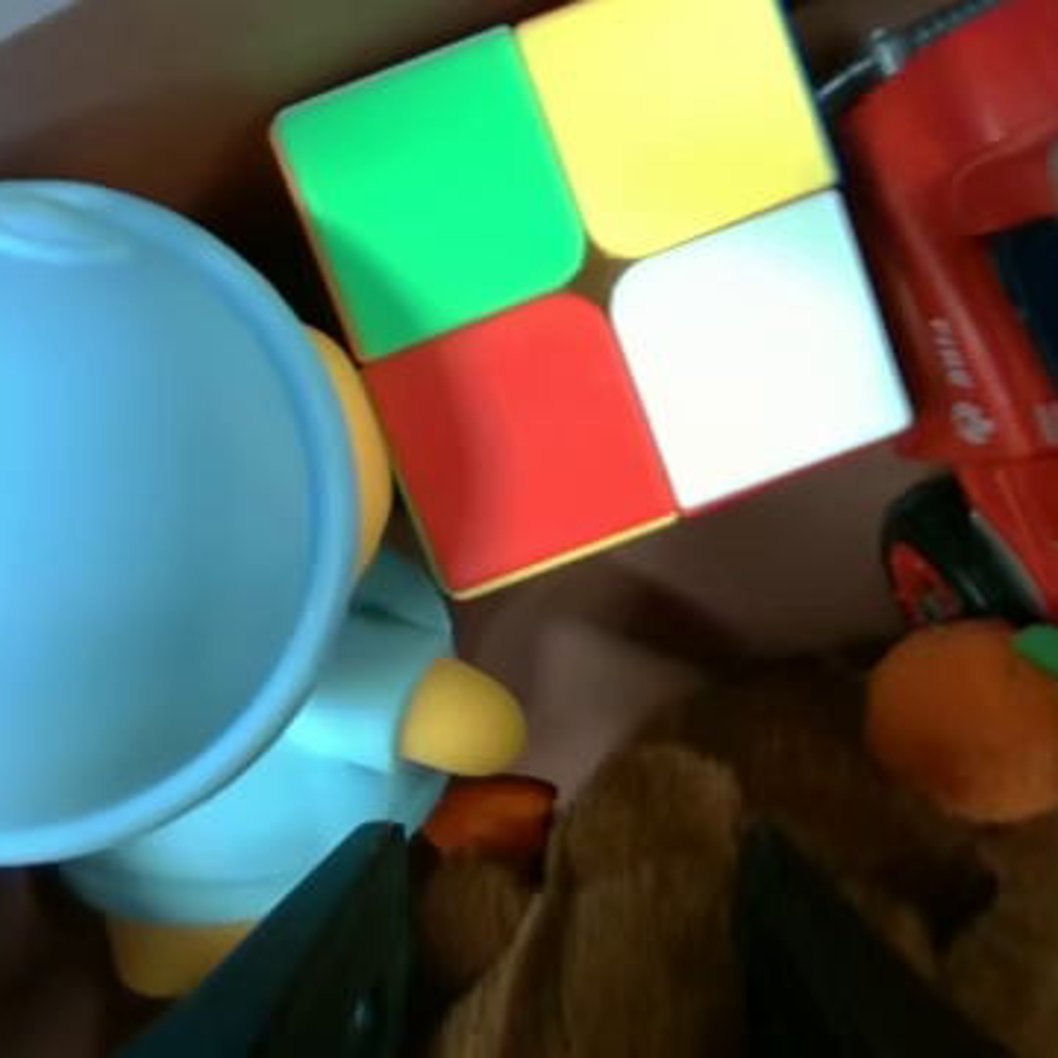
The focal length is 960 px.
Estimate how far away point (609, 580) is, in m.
0.14
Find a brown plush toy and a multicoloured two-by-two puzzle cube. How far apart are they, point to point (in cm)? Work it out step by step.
Brown plush toy: at (580, 959), depth ≈ 8.2 cm
Multicoloured two-by-two puzzle cube: at (571, 207), depth ≈ 9.0 cm
Offset across the image ≈ 6.8 cm
Depth offset = 9.0 - 8.2 = 0.8 cm
Straight-line distance = sqrt(offset across the image^2 + depth offset^2) = sqrt(6.8^2 + 0.8^2) = 6.8 cm
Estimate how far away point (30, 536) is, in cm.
7.1
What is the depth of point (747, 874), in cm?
8.7
